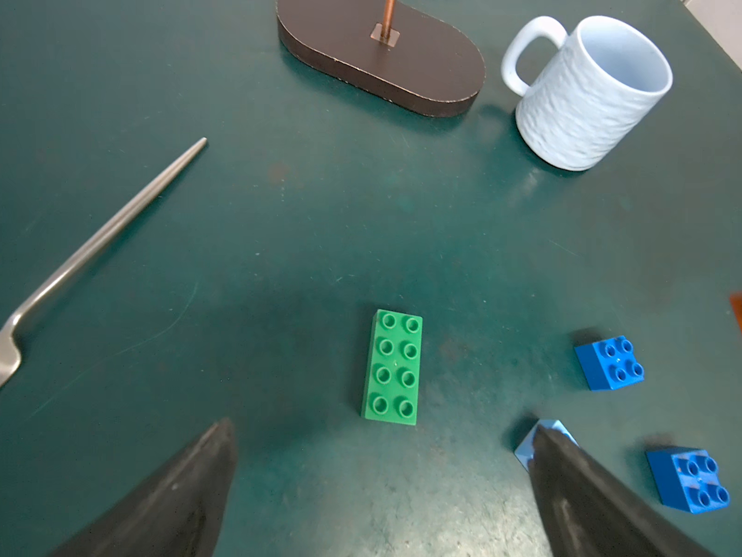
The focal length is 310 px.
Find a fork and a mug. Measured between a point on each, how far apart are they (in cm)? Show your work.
Fork: at (63, 275), depth ≈ 19.2 cm
Mug: at (589, 96), depth ≈ 26.0 cm
Difference across the image ≈ 39.4 cm
Depth difference = 26.0 - 19.2 = 6.8 cm
Straight-line distance = sqrt(difference across the image^2 + depth difference^2) = sqrt(39.4^2 + 6.8^2) = 40.0 cm
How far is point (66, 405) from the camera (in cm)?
17.3
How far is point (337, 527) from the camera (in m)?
0.17
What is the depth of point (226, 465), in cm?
9.1
